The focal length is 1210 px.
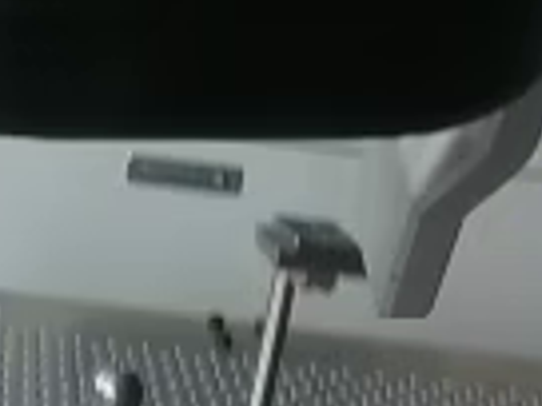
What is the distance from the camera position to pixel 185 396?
2.123 ft

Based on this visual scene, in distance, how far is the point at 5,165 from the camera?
3.864ft

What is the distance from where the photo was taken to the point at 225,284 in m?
1.246

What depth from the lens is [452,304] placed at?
1.283 meters

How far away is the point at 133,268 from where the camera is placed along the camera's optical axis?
1.227 meters

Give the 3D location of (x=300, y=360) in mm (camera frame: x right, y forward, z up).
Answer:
(17, 730, -94)

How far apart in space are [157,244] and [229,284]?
0.280 feet

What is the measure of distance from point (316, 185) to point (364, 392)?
21.60 inches

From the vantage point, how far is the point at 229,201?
122.7cm

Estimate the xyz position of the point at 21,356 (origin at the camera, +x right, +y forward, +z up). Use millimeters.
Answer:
(-135, 651, -84)

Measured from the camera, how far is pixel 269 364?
0.614m

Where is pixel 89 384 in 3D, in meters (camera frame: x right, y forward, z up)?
(-0.095, 0.636, -0.097)

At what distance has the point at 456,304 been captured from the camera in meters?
1.284

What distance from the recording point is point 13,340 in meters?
0.669
